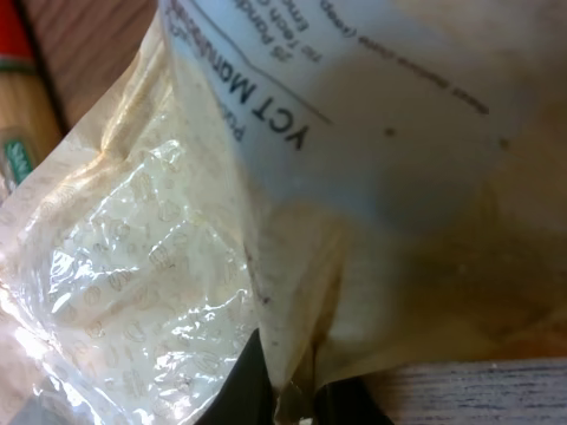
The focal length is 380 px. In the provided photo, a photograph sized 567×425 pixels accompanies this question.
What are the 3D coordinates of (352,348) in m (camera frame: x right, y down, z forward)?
(0.016, 0.031, 0.087)

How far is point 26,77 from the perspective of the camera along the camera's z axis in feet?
0.441

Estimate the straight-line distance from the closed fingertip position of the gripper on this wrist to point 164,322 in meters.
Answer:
0.056

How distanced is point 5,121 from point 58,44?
0.110 feet

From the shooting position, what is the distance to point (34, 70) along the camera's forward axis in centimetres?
13.9

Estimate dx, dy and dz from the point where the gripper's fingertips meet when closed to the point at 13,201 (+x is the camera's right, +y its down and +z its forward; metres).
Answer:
(-0.094, -0.038, 0.037)

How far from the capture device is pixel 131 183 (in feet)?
0.423

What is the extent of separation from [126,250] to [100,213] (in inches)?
0.62

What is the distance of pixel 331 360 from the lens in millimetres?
75

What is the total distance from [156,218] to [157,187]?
0.41 inches

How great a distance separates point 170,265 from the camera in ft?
0.419

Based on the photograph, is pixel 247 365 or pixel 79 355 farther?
pixel 79 355

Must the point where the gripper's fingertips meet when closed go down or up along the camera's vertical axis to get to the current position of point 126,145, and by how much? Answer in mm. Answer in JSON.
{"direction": "up", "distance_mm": 57}

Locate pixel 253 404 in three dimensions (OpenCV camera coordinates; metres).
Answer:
(-0.005, 0.031, 0.061)

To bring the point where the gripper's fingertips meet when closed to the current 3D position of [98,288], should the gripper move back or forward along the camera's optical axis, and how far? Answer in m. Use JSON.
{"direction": "forward", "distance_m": 0.043}

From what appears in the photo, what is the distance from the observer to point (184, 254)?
12.5 cm

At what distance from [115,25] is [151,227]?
0.220 ft

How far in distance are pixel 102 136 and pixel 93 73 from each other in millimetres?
24

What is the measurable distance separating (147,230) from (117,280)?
2.3cm

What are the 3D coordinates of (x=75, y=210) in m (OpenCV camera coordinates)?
(-0.072, -0.001, 0.135)

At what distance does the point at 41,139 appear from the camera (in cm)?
13.6

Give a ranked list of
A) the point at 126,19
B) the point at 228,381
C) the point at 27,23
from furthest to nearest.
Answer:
1. the point at 27,23
2. the point at 126,19
3. the point at 228,381

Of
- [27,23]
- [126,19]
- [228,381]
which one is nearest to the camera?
[228,381]

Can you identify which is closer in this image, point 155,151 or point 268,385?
point 268,385

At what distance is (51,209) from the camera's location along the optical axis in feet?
0.448

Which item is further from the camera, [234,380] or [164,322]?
[164,322]

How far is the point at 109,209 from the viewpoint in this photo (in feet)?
0.431
